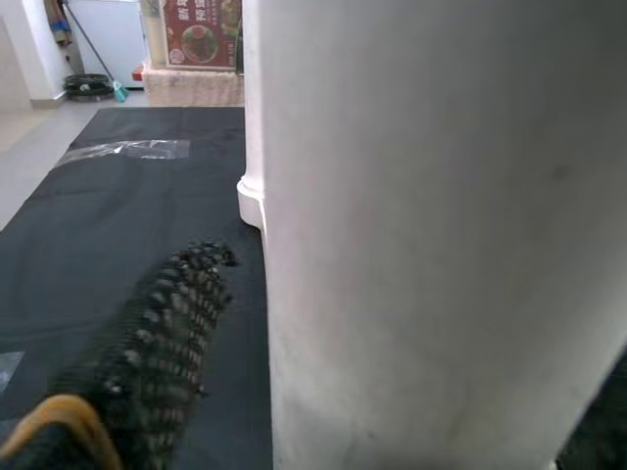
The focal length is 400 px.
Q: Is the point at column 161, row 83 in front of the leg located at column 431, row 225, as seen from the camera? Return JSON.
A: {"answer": false}
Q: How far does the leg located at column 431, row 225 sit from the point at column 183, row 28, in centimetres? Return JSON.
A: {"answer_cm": 118.0}
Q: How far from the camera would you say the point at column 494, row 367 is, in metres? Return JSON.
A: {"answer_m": 0.061}
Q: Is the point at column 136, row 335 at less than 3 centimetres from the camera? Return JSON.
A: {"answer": false}
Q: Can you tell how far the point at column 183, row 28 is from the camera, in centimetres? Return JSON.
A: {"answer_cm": 104.6}
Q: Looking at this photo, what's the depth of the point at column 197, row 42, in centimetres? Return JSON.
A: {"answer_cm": 106.6}
